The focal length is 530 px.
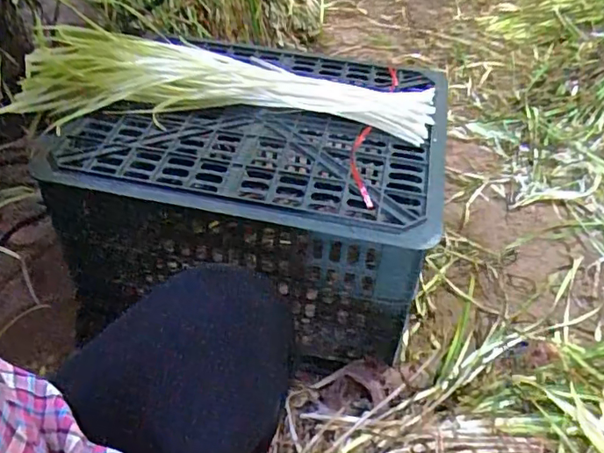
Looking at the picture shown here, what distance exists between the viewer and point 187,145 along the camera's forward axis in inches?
26.70

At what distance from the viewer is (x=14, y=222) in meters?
1.014

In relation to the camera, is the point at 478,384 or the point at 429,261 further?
the point at 429,261

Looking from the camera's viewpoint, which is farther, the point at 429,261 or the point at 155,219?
the point at 429,261

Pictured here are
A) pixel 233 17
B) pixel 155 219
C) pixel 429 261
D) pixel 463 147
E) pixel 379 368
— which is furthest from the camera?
pixel 463 147

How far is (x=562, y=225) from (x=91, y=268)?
856 millimetres

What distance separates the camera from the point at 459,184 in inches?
43.98

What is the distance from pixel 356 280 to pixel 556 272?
48.7 cm

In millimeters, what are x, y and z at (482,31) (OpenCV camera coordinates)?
(537, -581, 1620)

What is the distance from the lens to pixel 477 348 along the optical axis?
827 millimetres

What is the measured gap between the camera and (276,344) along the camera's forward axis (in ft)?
2.578

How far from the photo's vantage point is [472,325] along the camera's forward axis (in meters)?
0.863

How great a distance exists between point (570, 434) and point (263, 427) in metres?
0.451

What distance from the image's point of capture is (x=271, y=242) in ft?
2.056

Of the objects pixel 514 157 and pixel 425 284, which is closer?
pixel 425 284

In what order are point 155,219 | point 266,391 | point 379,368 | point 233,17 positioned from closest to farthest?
point 155,219, point 379,368, point 266,391, point 233,17

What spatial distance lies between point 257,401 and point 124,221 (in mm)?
379

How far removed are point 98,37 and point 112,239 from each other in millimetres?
325

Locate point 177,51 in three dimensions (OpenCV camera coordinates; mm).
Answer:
(-177, -248, 758)

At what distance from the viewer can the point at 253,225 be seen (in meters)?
0.605

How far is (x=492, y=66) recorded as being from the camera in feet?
4.778

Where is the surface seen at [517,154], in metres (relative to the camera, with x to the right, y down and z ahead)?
(0.464, -0.156, 1.170)

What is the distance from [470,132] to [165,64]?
2.558ft
